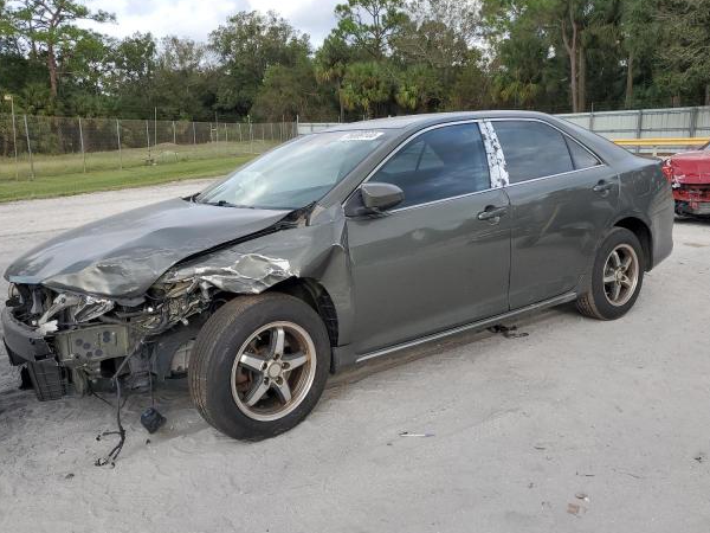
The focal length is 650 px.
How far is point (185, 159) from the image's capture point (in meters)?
32.1

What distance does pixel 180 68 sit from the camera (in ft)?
257

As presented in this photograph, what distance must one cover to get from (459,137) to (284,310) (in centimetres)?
180

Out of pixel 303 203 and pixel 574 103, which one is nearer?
pixel 303 203

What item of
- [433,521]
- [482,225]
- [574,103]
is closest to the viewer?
[433,521]

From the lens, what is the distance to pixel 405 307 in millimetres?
3907

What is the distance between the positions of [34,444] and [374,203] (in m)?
2.25

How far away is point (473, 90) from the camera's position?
172ft

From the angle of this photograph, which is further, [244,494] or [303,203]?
[303,203]

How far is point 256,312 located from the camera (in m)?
3.35

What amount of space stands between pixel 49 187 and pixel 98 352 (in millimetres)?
19435

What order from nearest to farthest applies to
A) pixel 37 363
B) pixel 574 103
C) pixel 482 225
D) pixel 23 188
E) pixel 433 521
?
pixel 433 521 → pixel 37 363 → pixel 482 225 → pixel 23 188 → pixel 574 103

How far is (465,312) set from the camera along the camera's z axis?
4.23 metres

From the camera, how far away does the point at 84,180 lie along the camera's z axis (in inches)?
897

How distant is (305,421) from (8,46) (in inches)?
2432

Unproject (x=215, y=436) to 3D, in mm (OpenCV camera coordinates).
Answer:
(-757, 925, 3556)

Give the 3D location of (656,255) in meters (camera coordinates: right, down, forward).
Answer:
(2.52, -0.09, 5.50)

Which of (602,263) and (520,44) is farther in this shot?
(520,44)

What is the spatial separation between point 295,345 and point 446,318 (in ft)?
3.47

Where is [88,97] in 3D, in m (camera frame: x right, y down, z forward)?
(-22.00, -13.90, 53.74)

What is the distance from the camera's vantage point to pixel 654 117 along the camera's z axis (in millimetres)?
31900

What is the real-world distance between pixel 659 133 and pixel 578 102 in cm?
1824

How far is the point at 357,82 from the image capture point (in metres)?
55.0
